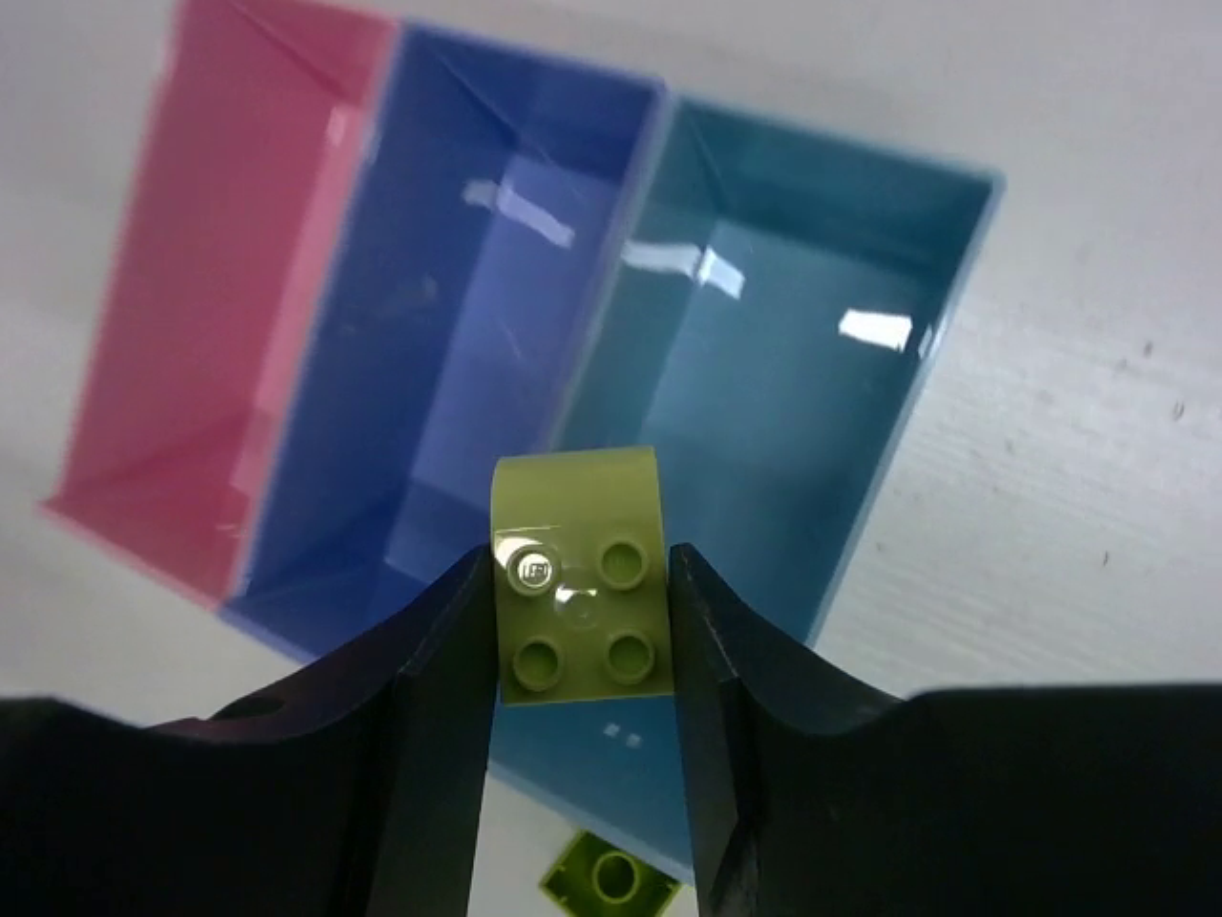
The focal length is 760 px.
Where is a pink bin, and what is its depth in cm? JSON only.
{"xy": [270, 96], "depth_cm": 24.3}
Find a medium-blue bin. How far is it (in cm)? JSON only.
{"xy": [485, 218], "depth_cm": 25.1}
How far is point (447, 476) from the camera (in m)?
0.263
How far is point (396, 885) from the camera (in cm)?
7.3
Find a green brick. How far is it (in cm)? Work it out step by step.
Location: (583, 625)
Edges: (572, 453), (588, 697)
Size in pixels = √((588 - 572)² + (697 - 453)²) = 245 px
Physical size ≈ 4.5 cm
Depth = focal length × physical size / size in pixels = 760 × 4.5 / 245 = 14.0 cm
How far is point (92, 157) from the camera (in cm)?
31.1
